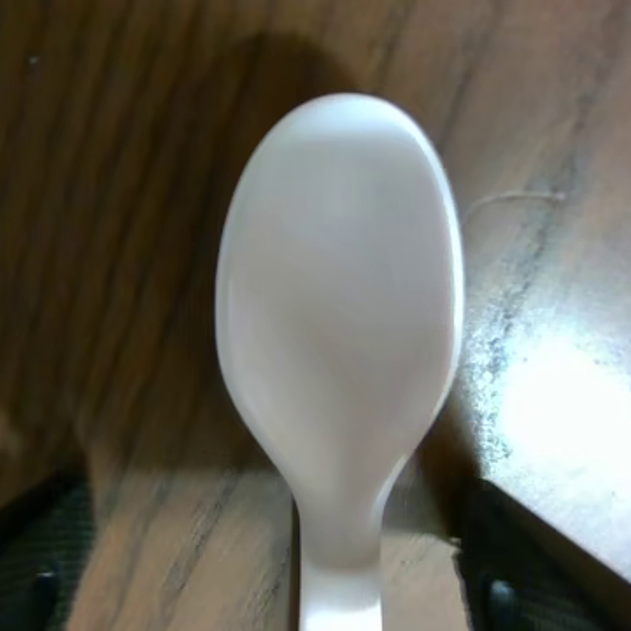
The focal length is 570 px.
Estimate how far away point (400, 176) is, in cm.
7.1
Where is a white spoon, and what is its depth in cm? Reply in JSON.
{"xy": [339, 265], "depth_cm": 7.4}
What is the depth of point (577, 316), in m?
0.083
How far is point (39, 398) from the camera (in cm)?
9.1
